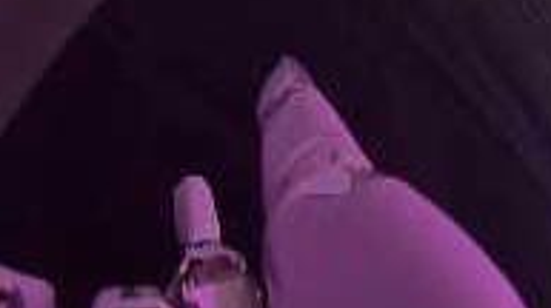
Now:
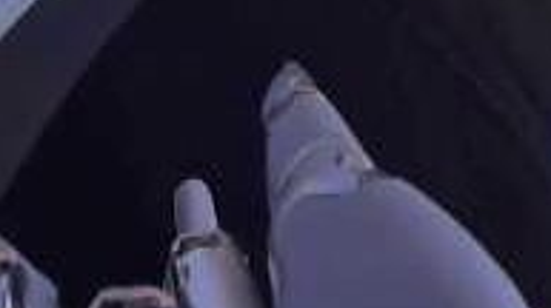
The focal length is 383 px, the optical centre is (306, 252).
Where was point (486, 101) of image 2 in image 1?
[468, 97]
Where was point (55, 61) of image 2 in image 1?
[19, 55]
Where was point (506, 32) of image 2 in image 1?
[489, 29]
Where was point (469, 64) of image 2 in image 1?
[451, 60]
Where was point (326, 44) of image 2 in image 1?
[305, 39]
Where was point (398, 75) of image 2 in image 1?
[377, 71]
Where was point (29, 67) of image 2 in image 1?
out of view
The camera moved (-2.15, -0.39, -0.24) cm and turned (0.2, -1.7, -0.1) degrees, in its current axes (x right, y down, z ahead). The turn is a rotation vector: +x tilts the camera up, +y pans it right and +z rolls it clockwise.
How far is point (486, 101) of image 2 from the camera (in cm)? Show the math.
In image 1: (468, 97)
Lens distortion: too large to triangulate
Depth by eye ~ 92.9 cm
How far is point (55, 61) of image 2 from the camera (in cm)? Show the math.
In image 1: (19, 55)
Lens distortion: too large to triangulate
Depth by eye ~ 22.2 cm
